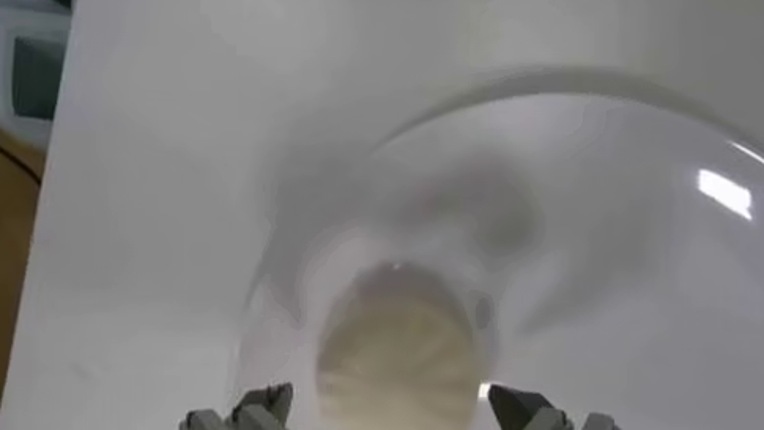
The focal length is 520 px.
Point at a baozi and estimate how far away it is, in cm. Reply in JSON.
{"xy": [396, 358], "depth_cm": 26.3}
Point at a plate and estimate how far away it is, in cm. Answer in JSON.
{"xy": [741, 298], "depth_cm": 25.0}
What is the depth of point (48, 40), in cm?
81.8
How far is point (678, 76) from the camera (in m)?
0.260
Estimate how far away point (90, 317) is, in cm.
29.3
